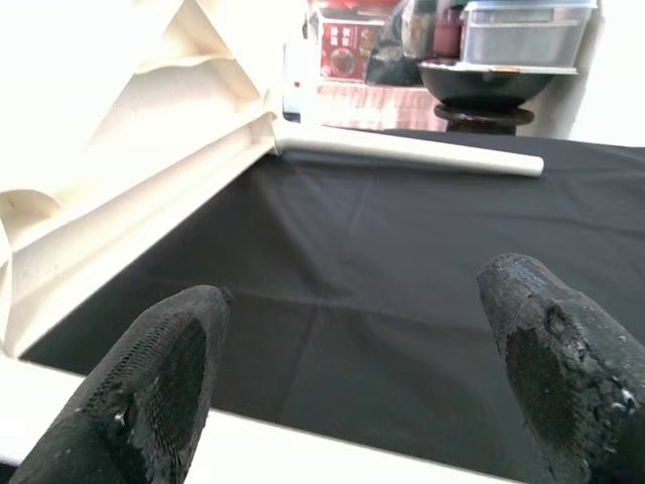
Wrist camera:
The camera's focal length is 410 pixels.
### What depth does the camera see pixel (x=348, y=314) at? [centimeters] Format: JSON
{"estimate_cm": 29.0}

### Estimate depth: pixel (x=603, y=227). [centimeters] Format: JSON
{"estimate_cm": 43.1}

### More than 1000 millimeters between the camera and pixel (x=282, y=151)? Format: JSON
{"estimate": false}

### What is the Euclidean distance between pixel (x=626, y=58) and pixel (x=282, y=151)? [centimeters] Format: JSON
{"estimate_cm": 73.9}

